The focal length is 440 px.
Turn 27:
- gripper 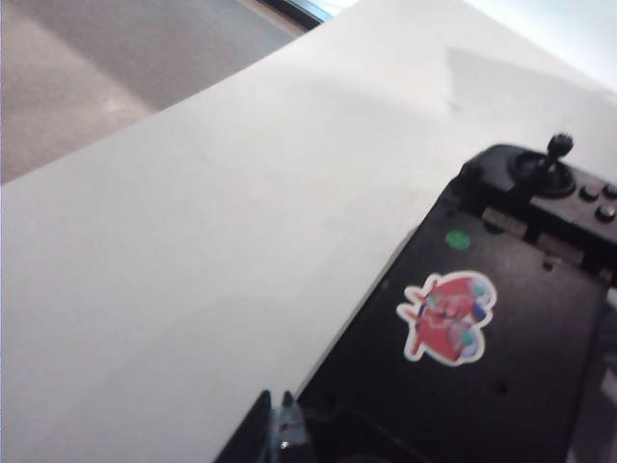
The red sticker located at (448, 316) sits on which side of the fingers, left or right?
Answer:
Right
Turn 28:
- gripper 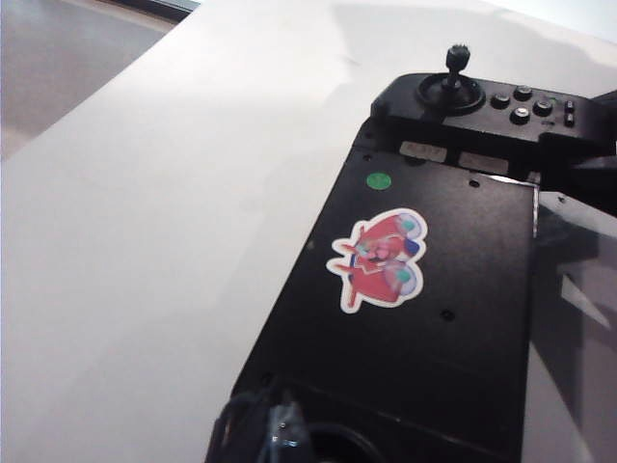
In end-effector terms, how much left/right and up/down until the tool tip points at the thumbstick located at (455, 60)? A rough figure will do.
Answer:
67 millimetres to the right, 53 millimetres up
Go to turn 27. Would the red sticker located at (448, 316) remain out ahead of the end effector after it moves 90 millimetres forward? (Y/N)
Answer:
N
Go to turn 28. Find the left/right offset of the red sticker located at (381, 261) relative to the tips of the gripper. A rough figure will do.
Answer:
32 millimetres to the right
